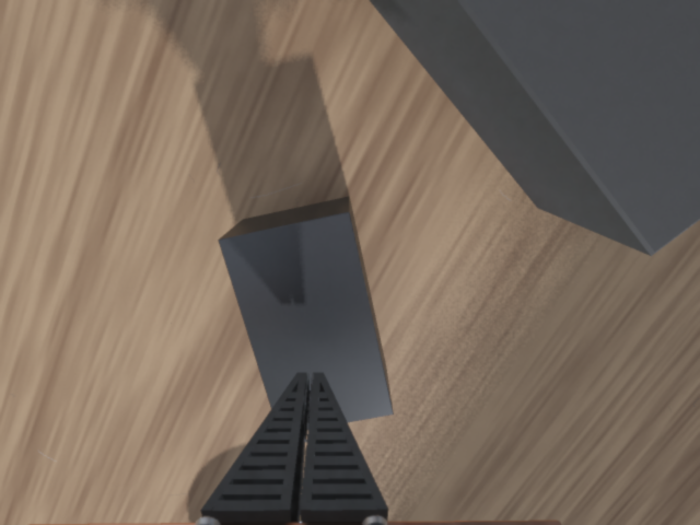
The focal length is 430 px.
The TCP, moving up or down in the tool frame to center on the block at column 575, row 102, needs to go 3 in up.
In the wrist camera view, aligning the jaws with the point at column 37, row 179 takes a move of 5 in to the left and 2 in up.
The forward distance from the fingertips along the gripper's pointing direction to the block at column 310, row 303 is 1 in.
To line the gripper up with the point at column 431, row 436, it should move 2 in to the right and 3 in down.
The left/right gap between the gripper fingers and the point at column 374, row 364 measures 1 in to the right.
